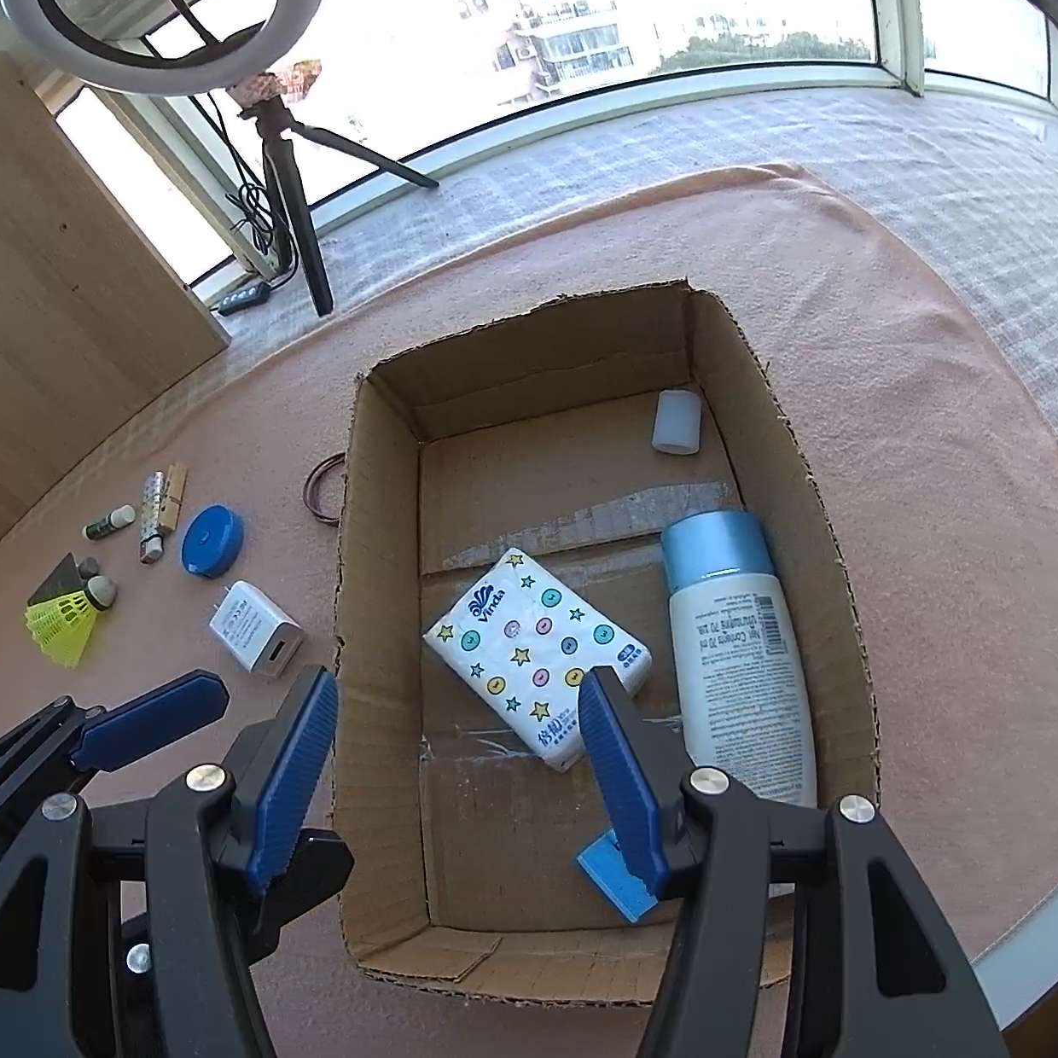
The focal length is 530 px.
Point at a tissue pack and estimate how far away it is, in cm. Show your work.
Position in the image: (533, 652)
Opposite edges: (490, 707), (592, 605)
Apparent size = √((592 − 490)² + (707 − 605)²) = 144 px
Real size ≈ 5.3 cm
Depth = focal length × real size ÷ apparent size = 530 × 5.3 ÷ 144 = 19.5 cm
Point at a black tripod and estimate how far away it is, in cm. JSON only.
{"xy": [293, 197], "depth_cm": 33.9}
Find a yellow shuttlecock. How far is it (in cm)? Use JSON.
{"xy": [69, 619], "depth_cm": 33.1}
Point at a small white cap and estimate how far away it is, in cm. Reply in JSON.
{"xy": [677, 423], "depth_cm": 22.1}
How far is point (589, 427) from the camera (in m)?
0.251
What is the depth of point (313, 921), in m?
0.204
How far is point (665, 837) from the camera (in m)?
0.064
